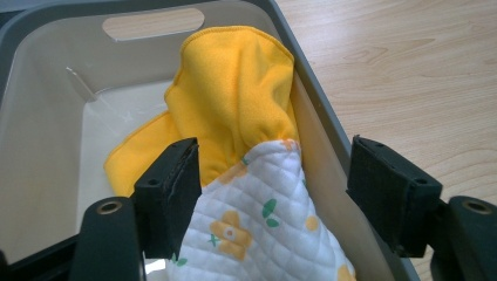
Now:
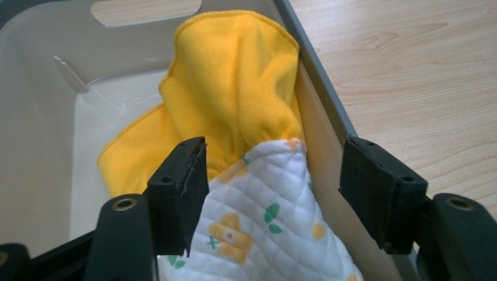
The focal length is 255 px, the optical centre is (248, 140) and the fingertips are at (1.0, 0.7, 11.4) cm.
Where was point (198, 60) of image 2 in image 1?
[202, 69]
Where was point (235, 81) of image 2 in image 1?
[235, 88]
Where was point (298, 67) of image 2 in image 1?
[293, 77]
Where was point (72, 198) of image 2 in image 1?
[78, 201]
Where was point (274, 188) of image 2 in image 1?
[271, 185]
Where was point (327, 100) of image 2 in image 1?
[320, 106]
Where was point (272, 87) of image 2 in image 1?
[269, 93]
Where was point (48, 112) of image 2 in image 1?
[58, 119]
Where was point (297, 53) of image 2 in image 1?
[292, 64]
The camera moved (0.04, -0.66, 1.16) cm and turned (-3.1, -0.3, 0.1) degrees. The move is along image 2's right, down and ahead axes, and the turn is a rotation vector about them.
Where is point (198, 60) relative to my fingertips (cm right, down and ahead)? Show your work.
Same point in image 1: (202, 69)
Lens distortion: small
With the camera's turn undone = (202, 69) rotated by (3.1, 0.3, -0.1) degrees = (202, 54)
Parallax in y = 54 - 60 = -6 px, too small to triangulate
Depth ≈ 13.1 cm
Right of the camera = (x - centre x) * depth / focal length = (198 - 248) * 13.1 / 255 = -2.6 cm
Down from the camera = (y - centre y) * depth / focal length = (60 - 140) * 13.1 / 255 = -4.1 cm
From the fingertips = (right, down, depth) - fingertips = (-2.6, -4.1, 13.1) - (1.0, 0.7, 11.4) = (-3.6, -4.8, 1.7) cm
If I closed now, would that point be between the fingertips? no
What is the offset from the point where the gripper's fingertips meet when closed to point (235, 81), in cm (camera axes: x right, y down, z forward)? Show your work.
Same point in image 1: (235, 88)
Lens distortion: small
With the camera's turn undone = (235, 88) rotated by (3.1, 0.3, -0.1) degrees = (236, 73)
Parallax in y = 73 - 81 = -8 px, too small to triangulate
Depth ≈ 12.6 cm
Right of the camera = (x - centre x) * depth / focal length = (235 - 248) * 12.6 / 255 = -0.6 cm
Down from the camera = (y - centre y) * depth / focal length = (81 - 140) * 12.6 / 255 = -2.9 cm
From the fingertips = (right, down, depth) - fingertips = (-0.6, -2.9, 12.6) - (1.0, 0.7, 11.4) = (-1.6, -3.6, 1.2) cm
If I closed now, would that point be between the fingertips? no
